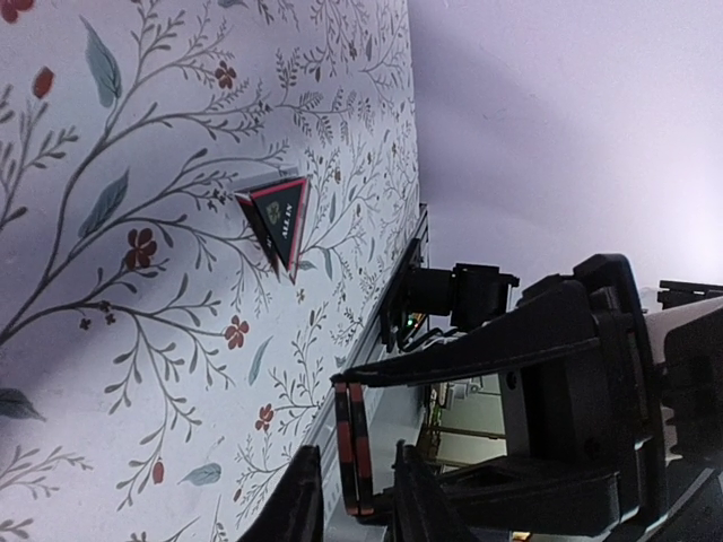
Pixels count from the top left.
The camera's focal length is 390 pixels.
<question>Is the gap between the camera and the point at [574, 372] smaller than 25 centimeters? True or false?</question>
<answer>True.</answer>
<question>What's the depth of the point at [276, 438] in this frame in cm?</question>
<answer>The depth of the point at [276, 438] is 22.4 centimeters.</answer>
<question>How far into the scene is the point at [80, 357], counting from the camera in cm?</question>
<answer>The point at [80, 357] has a depth from the camera of 9.8 centimeters.</answer>
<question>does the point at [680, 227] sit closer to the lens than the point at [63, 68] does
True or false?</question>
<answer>False.</answer>
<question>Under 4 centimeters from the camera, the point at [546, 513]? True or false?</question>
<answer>False.</answer>
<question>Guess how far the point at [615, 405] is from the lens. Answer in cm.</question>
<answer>The range from the camera to the point at [615, 405] is 9.3 centimeters.</answer>
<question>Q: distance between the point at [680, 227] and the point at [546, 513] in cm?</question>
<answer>The point at [546, 513] lies at a distance from the point at [680, 227] of about 71.5 centimeters.</answer>
